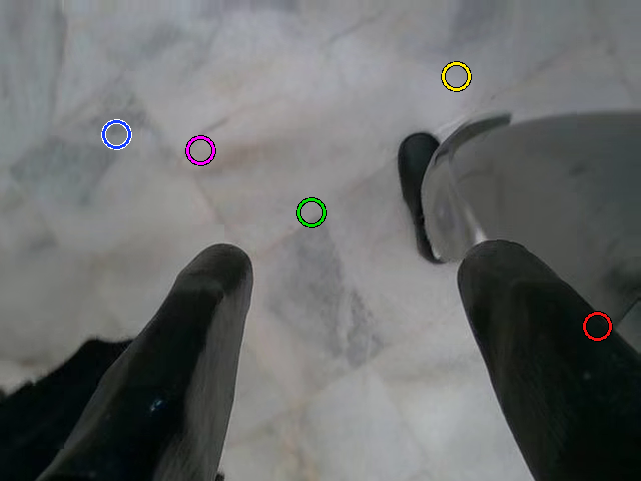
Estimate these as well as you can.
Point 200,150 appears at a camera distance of six hundred fifteen millimetres.
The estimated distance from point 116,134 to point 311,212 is three hundred thirty-one millimetres.
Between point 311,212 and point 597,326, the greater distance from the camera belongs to point 311,212.
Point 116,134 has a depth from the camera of six hundred twenty-one millimetres.
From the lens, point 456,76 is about five hundred fifty-seven millimetres away.
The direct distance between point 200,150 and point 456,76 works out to three hundred ninety-one millimetres.
